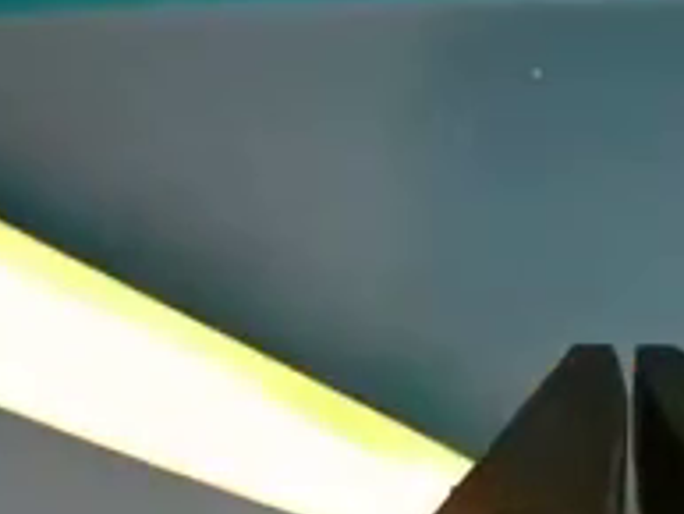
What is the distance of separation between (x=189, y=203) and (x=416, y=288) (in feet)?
0.10

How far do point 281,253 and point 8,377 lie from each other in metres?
0.04

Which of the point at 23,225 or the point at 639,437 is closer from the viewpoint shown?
the point at 639,437

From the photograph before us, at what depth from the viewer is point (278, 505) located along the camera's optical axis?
0.468ft

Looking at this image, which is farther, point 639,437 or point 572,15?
point 572,15

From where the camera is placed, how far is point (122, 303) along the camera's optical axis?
14.3 centimetres

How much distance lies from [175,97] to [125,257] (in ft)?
0.07

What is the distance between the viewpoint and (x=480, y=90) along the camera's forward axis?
0.14 metres

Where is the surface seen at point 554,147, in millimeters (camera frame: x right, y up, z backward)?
(27, 14, -142)

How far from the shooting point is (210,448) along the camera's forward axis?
0.14 metres

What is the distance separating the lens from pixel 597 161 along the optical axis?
0.14 metres

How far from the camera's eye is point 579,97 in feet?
0.46

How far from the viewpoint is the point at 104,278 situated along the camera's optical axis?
5.76 inches

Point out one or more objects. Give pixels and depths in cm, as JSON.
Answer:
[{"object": "cream-handled knife", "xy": [33, 352], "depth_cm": 14.3}]

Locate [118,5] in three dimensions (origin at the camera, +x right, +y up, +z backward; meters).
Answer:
(-0.027, 0.031, -0.147)

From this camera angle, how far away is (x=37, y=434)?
15.4 centimetres

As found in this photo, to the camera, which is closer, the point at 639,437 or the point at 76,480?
the point at 639,437
